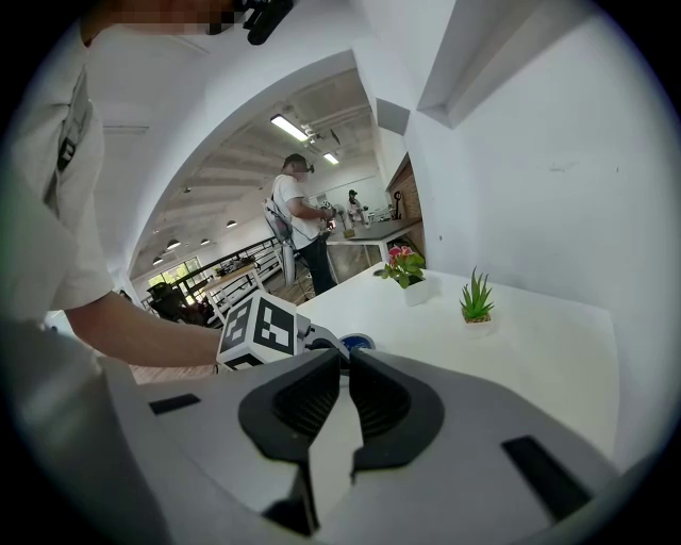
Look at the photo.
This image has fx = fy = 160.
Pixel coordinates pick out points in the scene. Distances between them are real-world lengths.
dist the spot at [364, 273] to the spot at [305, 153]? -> about 494.1 cm
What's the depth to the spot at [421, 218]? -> about 156.5 cm
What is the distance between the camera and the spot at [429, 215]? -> about 94.7 cm
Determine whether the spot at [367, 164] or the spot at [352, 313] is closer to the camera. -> the spot at [352, 313]
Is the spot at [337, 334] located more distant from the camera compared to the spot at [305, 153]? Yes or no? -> no
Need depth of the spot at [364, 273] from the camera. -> about 69.9 cm
